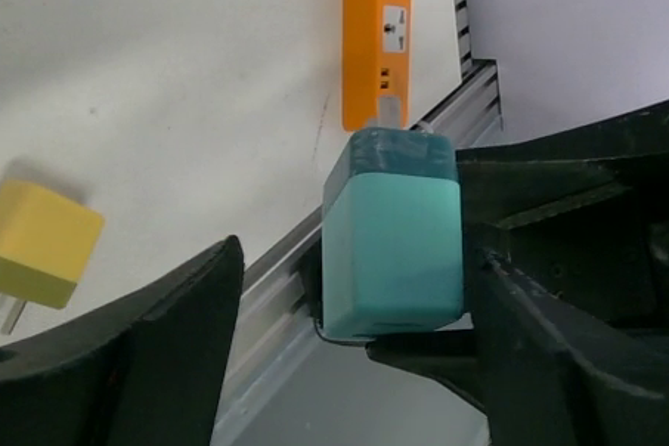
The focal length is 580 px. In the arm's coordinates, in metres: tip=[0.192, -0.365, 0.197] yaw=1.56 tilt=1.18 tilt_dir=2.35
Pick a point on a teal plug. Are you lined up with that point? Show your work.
Teal plug: at (390, 235)
Where the gripper would land if lowered straight down: (13, 192)
Error right in the image ~ -0.011 m (as if seen from straight overhead; perspective puts the point's pixel right of the landing spot)
Error up in the image ~ 0.010 m (as if seen from straight overhead; perspective puts the point's pixel below the landing spot)
Image right, in the arm's axes = (cos(yaw), sin(yaw)) = (cos(1.56), sin(1.56)) = (0.011, 1.000)
Image up, in the arm's axes = (-sin(yaw), cos(yaw)) = (-1.000, 0.011)
Move = error right * image right + error up * image up = -0.011 * (0.011, 1.000) + 0.010 * (-1.000, 0.011) = (-0.010, -0.011) m
Goal = tip + move = (0.192, -0.365) + (-0.010, -0.011) = (0.182, -0.376) m
Distance to move = sqrt((-0.010)**2 + (-0.011)**2) = 0.015 m
Lined up (within 0.02 m)? 0.015 < 0.02, so yes
